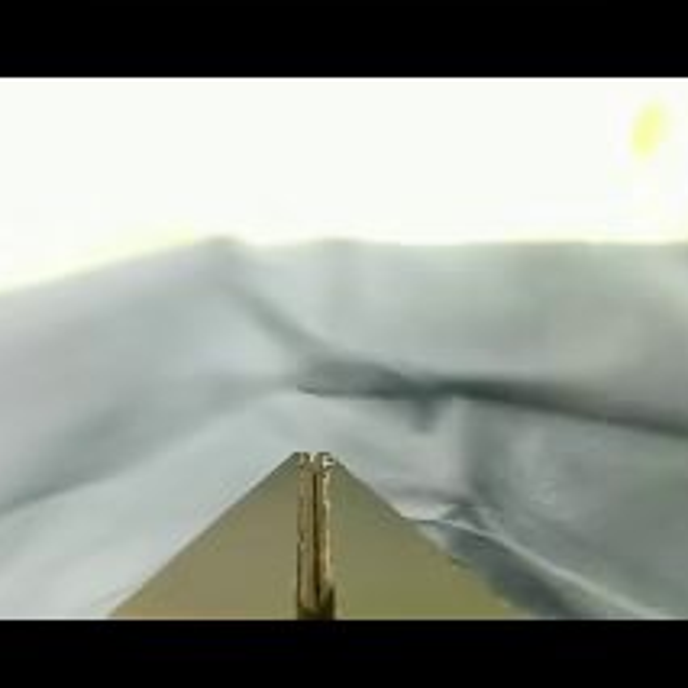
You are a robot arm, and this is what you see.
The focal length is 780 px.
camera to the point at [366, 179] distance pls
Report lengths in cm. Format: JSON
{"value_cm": 27.7}
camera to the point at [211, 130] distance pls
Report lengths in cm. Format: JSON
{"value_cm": 23.0}
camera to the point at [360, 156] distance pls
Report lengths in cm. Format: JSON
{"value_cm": 27.3}
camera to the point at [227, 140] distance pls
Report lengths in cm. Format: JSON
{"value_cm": 23.5}
